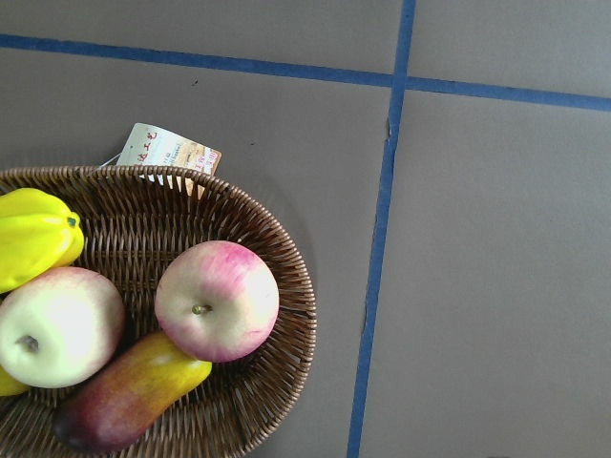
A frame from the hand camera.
4 cm wide hole, the pink apple @ (217, 296) pass or not Nope.
